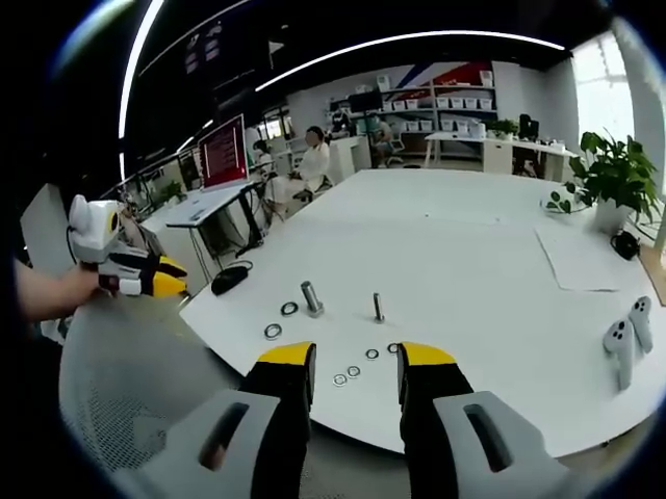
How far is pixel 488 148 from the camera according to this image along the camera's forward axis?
2.21 m

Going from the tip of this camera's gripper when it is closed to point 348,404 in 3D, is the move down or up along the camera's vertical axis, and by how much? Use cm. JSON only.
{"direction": "down", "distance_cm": 14.8}

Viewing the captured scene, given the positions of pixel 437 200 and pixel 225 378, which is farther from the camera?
pixel 437 200

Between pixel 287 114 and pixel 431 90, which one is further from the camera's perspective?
pixel 287 114

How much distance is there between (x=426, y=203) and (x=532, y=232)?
371 mm

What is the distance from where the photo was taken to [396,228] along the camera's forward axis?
595mm

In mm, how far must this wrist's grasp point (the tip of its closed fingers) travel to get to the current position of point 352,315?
246

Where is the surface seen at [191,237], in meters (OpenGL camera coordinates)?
(-1.507, 0.093, -1.728)

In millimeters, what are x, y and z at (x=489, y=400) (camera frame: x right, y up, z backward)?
(46, -51, -47)

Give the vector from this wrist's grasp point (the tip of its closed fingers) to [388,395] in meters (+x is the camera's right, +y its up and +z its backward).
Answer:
(0.040, -0.136, -0.105)

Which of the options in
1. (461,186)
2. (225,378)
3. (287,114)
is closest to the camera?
(225,378)

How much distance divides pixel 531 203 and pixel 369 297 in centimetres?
71.2

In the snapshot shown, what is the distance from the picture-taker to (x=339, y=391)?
25.0 centimetres

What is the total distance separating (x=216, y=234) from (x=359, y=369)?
8.442 feet

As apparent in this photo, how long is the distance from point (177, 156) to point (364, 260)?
5.69 m

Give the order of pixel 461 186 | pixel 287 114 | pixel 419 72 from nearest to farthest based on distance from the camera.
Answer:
pixel 461 186 → pixel 419 72 → pixel 287 114

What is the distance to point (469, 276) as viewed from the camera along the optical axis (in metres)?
0.39

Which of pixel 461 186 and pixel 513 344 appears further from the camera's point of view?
pixel 461 186

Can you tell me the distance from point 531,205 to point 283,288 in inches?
33.21

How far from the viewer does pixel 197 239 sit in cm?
179.5

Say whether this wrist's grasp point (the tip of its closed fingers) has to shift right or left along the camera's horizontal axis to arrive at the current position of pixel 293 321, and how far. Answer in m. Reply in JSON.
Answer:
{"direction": "left", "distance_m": 0.110}

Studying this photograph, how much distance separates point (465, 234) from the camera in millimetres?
509

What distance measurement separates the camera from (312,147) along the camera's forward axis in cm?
226.8

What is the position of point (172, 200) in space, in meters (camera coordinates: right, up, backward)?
(-2.382, 0.637, -2.212)

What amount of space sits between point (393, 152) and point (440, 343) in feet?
15.66

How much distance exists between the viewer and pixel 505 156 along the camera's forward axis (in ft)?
7.02

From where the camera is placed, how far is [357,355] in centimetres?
29.7
